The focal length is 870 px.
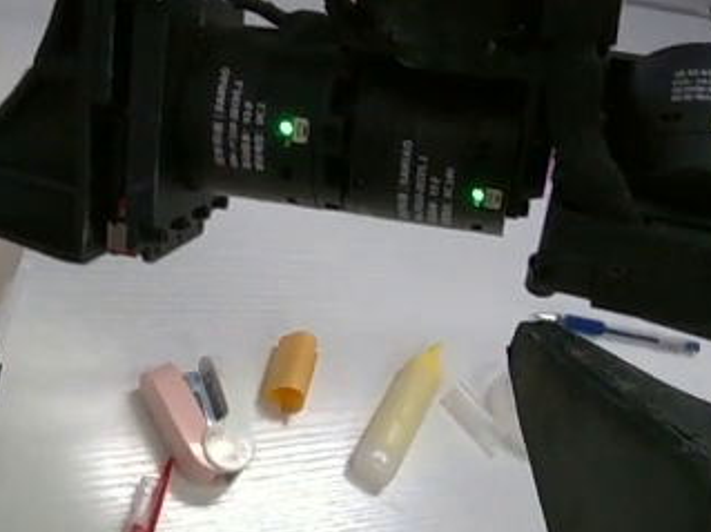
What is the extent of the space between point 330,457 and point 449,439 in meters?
0.08

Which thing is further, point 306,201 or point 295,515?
point 295,515

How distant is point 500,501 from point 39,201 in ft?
1.06

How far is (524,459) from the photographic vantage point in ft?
1.70

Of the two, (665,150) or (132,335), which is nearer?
(665,150)

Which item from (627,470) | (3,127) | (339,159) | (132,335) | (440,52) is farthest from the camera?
(132,335)

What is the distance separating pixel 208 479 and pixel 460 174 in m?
0.24

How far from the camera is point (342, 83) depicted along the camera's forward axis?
24.2 centimetres

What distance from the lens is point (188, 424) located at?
413 mm

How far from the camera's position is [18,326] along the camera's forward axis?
0.42 meters

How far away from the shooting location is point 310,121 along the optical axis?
24.5cm

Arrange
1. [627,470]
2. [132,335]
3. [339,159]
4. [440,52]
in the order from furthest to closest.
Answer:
[132,335] > [339,159] > [440,52] > [627,470]

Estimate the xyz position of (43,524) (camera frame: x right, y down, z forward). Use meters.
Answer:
(-0.139, 0.115, 0.380)

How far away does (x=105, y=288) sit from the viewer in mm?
460

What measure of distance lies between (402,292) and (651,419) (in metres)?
0.45

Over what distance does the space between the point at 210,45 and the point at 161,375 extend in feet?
0.69

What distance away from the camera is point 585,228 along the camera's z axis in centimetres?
22.4

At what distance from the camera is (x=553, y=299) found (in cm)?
60.4

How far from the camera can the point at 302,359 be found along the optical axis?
467 mm

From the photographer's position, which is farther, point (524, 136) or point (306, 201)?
point (306, 201)

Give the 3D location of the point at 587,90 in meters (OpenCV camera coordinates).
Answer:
(0.056, -0.043, 0.215)

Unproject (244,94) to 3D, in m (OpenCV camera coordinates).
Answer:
(-0.032, -0.050, 0.250)

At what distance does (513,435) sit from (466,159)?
32.1cm
